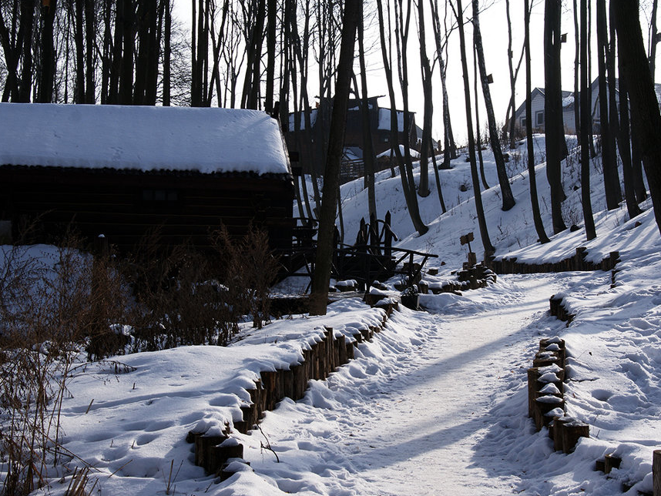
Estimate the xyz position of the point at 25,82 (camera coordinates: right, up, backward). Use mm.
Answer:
(-10975, 5991, -23910)

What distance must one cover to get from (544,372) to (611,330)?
2.40 meters

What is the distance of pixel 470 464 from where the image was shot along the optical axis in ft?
13.8

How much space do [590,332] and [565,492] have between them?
3.66 meters

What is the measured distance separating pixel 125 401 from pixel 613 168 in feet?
64.4

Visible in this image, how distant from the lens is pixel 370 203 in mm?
26366

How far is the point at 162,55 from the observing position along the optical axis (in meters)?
25.7

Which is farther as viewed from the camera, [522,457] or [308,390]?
[308,390]

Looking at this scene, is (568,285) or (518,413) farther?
(568,285)

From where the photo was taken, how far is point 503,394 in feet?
18.6

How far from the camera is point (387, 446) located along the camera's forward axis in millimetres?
4586

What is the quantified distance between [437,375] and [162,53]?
753 inches

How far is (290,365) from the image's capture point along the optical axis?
5.27 meters

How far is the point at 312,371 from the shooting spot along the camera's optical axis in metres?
5.80

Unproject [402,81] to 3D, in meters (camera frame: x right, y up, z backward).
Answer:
(3.32, 7.68, -29.78)

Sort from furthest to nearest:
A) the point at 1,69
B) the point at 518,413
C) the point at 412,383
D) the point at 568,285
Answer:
the point at 1,69 > the point at 568,285 > the point at 412,383 > the point at 518,413

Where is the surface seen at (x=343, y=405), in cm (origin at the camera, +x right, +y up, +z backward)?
(12, -136, -561)

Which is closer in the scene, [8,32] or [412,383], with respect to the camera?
[412,383]

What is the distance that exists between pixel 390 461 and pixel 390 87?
25.9 meters

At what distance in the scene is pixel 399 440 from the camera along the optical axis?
470 centimetres

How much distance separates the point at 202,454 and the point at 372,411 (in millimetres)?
2209

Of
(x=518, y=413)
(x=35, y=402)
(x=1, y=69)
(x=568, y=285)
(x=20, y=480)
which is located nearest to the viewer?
(x=20, y=480)

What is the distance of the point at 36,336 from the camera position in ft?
13.9
